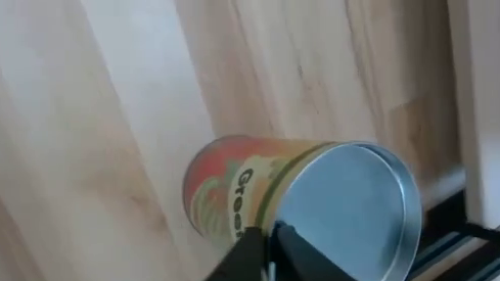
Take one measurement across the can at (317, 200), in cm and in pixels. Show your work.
Real size ≈ 11.1 cm
Opposite edges: (193, 161), (420, 233)
Size in the image = √((420 - 193)² + (233 - 161)²) = 238 px
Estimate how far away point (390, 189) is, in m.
0.13
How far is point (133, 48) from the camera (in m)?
0.17
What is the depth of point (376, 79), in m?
0.22
